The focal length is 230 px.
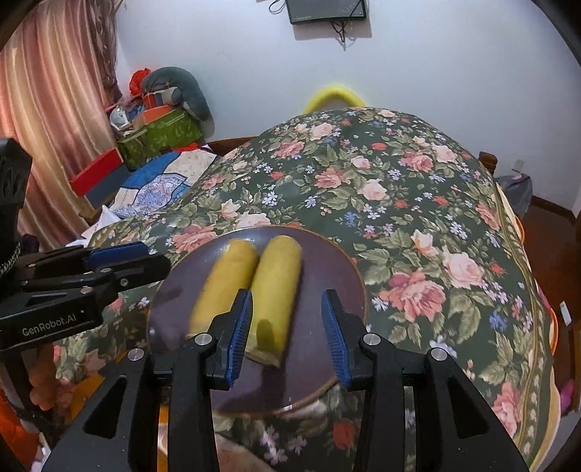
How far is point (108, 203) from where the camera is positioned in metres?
0.804

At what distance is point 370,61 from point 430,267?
1208 mm

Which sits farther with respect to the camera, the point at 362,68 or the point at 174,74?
the point at 174,74

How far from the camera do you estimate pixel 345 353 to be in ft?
0.233

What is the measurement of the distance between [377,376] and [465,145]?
4.908 feet

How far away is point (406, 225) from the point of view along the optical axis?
24.1 cm

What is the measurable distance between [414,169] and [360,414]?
0.353 meters

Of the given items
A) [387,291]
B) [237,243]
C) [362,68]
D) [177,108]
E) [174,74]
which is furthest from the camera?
[177,108]

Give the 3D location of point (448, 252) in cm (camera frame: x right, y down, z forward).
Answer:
(17.5, 1.7, 20.8)

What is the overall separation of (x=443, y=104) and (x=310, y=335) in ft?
4.452

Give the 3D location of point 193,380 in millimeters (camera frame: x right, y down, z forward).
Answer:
(-29, 44, 55)

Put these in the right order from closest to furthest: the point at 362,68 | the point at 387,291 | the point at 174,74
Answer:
the point at 387,291
the point at 362,68
the point at 174,74

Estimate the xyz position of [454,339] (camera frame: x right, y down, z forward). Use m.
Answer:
(0.135, 0.083, 0.138)

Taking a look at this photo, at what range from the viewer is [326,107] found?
115.4cm

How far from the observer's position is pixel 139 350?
63 millimetres

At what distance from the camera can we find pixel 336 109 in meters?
0.480

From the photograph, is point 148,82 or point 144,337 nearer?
point 144,337

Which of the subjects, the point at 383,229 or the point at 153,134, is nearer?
the point at 383,229

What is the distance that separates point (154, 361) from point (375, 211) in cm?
28.2

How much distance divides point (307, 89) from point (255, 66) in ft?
1.165

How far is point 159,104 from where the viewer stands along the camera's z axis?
3.882 ft

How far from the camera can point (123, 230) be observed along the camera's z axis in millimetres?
319

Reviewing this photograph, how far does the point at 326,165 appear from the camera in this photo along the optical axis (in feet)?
1.178
